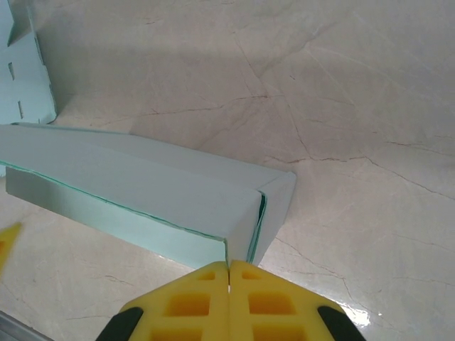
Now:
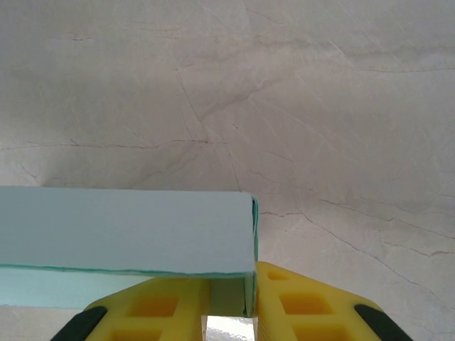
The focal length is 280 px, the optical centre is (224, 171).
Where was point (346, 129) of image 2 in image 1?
[416, 63]
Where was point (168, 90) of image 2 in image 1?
[228, 53]
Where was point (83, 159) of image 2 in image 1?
[163, 124]
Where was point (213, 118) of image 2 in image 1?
[271, 73]
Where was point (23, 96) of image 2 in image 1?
[115, 79]
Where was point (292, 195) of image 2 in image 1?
[355, 139]
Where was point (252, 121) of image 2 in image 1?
[309, 70]
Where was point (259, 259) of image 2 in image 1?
[323, 204]
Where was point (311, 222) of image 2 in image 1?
[377, 165]
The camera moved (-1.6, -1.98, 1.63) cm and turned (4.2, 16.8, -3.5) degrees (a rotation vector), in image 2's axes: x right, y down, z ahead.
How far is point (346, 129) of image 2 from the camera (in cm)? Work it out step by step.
In image 1: (416, 63)
Lens distortion: small
Without the rotation = (416, 63) rotated by (-4.2, -16.8, 3.5) degrees = (315, 107)
Shift in x = 315 - 346 = -31 px
Pixels from centre = 315 - 224 = 91 px
Depth = (focal length * move right - pixels from centre * move ahead) / shift = (280 * (-1.6) - 91 * 1.63) / (-31) = (-448 - 148.33) / (-31) = -596.33 / (-31) = 19.2 cm
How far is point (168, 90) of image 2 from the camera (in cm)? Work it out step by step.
In image 1: (228, 53)
Lens distortion: small
Without the rotation = (228, 53) rotated by (-4.2, -16.8, 3.5) degrees = (152, 71)
Shift in y = 71 - 90 = -19 px
Pixels from centre = 71 - 171 = -100 px
Depth = (focal length * move down - pixels from centre * move ahead) / shift = (280 * (-1.98) - (-100) * 1.63) / (-19) = (-554.4 - (-163)) / (-19) = -391.4 / (-19) = 20.6 cm
